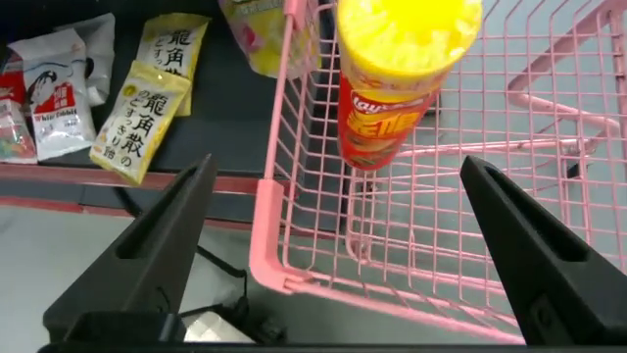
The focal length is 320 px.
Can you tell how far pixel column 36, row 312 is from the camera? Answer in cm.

The depth of pixel column 36, row 312 is 114.4 cm.

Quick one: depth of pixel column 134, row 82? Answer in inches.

Along the camera's viewing axis, pixel column 134, row 82 is 21.9 in out.

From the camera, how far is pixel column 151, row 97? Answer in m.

Pixel column 151, row 97 is at a depth of 0.538 m.

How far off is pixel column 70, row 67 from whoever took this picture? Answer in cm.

The depth of pixel column 70, row 67 is 56.2 cm.

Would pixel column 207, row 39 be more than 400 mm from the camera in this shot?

yes

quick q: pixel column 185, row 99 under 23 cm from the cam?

no

